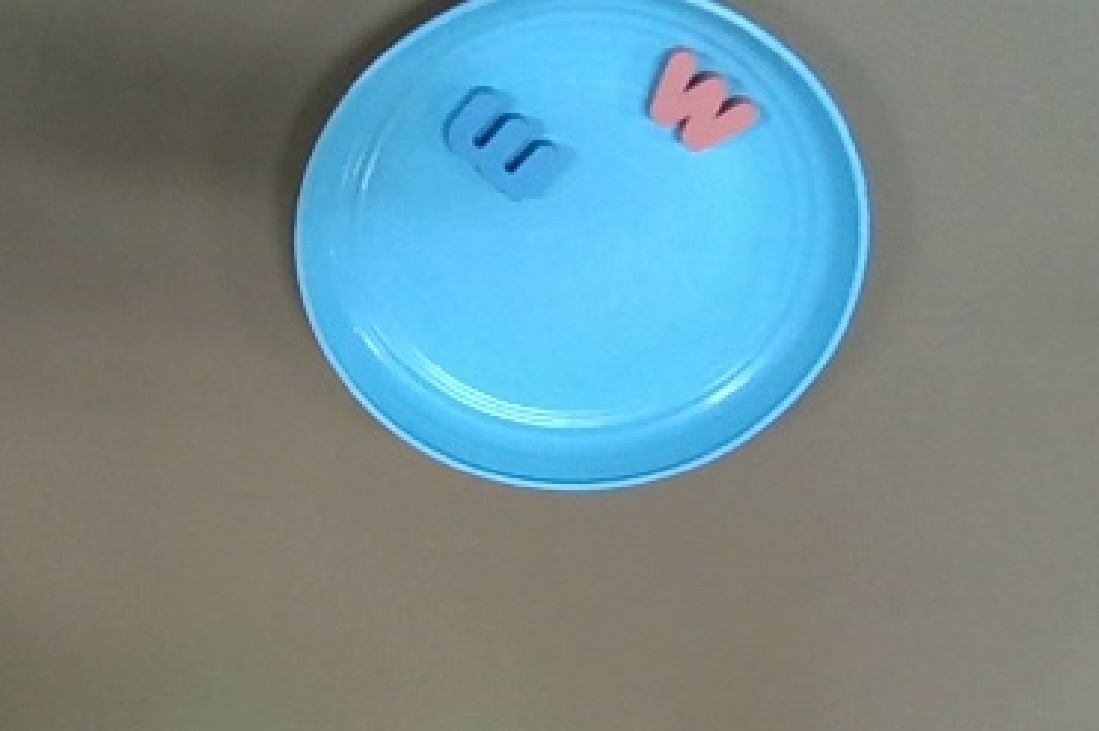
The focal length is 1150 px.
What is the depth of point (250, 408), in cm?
47.8
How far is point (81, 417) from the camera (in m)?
0.49
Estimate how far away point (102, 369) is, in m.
0.47
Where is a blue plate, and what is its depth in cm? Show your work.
Position in the image: (583, 224)
Endpoints: (298, 233), (865, 233)
Size in the image = 865 - 298 = 567 px
Real size: about 19.3 cm
Distance from the camera = focal length * real size / size in the image = 1150 * 19.3 / 567 = 39.1 cm
